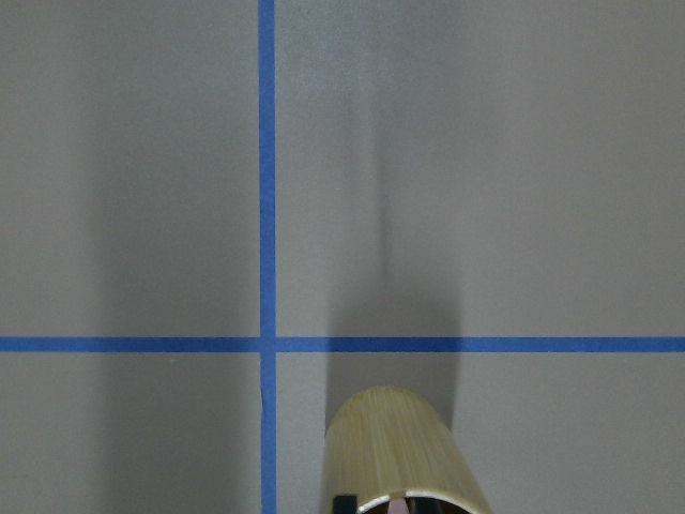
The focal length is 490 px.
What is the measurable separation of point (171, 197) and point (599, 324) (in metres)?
0.285

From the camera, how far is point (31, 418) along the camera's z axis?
1.063 feet

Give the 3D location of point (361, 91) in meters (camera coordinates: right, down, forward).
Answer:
(0.011, -0.102, 0.307)

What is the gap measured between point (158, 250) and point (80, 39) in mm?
139

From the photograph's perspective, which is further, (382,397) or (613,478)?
(613,478)

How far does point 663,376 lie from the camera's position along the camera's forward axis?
1.051 feet

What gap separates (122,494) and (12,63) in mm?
285

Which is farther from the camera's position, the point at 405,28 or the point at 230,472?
the point at 230,472

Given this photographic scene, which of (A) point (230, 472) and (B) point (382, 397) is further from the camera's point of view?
(A) point (230, 472)

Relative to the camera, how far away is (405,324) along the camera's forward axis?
31.8 centimetres

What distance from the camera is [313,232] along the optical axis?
0.314 m

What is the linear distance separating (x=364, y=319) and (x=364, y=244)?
48 mm

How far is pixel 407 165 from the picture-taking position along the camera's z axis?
311mm

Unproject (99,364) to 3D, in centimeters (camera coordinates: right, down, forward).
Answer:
(-15.9, 7.1, 32.1)

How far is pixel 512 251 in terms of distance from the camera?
0.315m

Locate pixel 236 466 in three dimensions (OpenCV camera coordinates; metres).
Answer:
(-0.071, 0.139, 0.326)

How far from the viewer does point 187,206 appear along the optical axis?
31.3 cm

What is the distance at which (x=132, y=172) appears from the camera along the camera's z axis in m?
0.312

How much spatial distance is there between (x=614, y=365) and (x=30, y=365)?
0.379 m

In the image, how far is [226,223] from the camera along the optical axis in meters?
0.314

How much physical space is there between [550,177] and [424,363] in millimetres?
143
